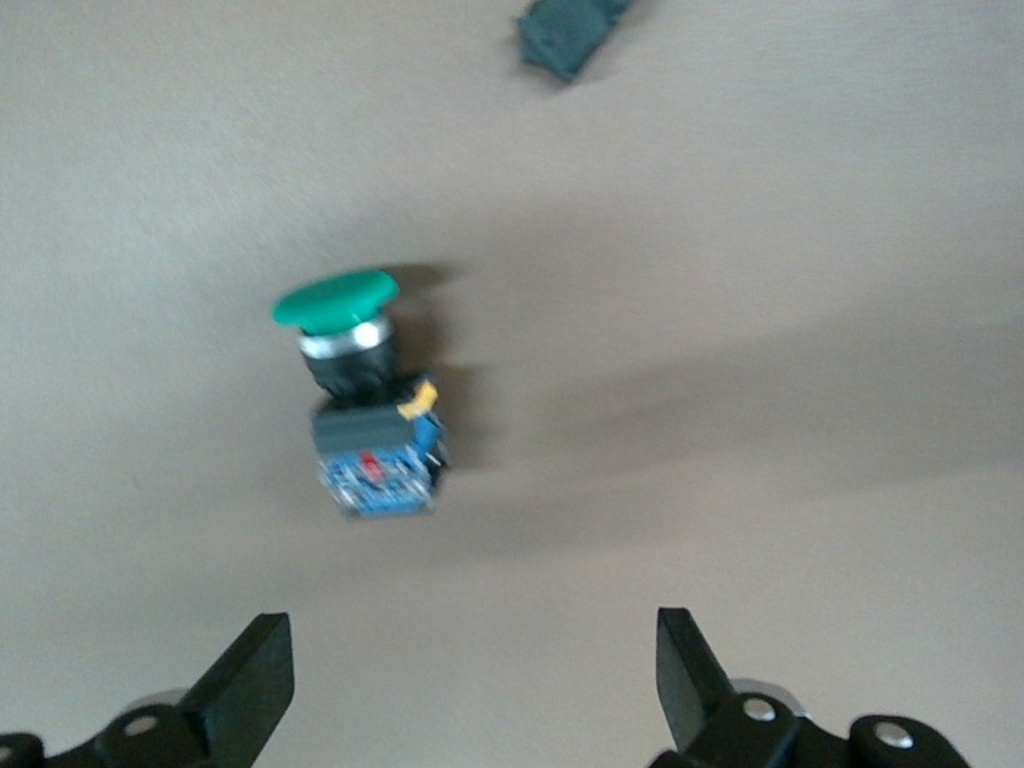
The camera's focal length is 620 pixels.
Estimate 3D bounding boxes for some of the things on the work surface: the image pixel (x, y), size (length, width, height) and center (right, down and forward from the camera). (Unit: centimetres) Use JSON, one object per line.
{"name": "green push button switch", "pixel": [336, 304], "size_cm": [3.6, 1.5, 2.9], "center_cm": [-5.2, -2.7, 19.8]}

